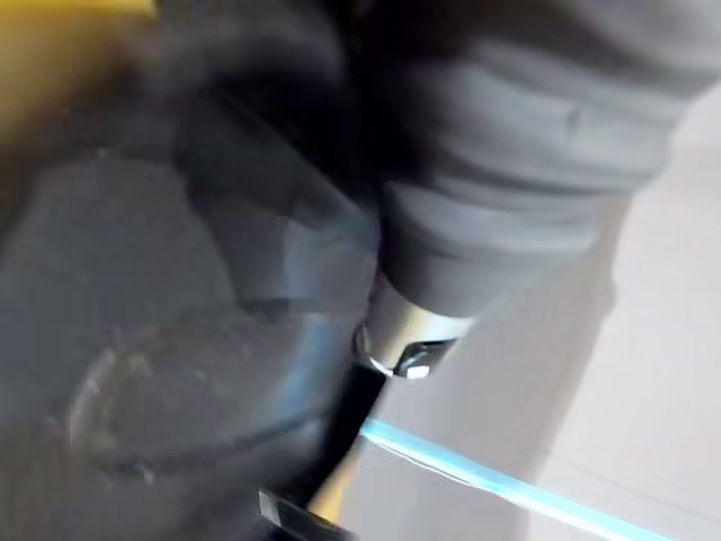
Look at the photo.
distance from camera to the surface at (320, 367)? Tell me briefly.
It's 0.13 meters away.
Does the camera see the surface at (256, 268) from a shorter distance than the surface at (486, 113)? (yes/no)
No.
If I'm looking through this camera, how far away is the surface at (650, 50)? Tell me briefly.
Roughly 0.07 meters.
